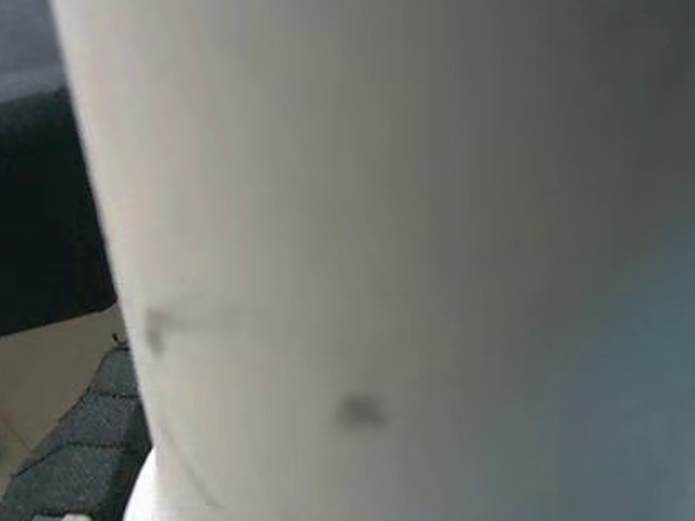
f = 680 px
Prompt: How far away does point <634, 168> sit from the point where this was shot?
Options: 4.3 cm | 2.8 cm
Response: 4.3 cm

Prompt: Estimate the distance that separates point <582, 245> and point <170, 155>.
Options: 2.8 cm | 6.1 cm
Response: 2.8 cm

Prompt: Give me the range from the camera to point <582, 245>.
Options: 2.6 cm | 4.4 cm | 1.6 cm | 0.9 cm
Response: 4.4 cm

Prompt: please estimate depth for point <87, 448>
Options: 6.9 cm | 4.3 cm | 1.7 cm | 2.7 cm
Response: 6.9 cm

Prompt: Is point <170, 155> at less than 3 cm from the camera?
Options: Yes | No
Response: No

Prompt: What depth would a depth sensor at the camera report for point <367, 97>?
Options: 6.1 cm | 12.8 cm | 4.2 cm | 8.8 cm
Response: 4.2 cm

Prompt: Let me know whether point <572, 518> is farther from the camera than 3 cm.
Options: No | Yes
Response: Yes

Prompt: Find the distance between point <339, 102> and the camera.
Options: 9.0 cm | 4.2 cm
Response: 4.2 cm

